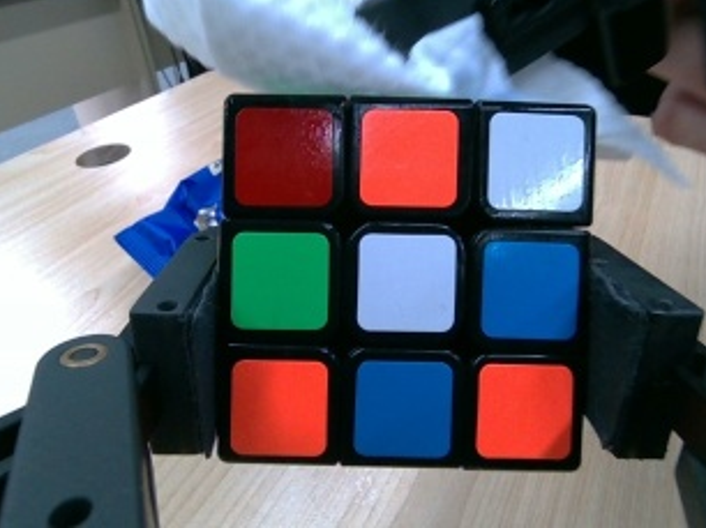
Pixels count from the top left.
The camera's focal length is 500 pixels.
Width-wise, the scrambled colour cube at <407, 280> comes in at 5.9 cm.
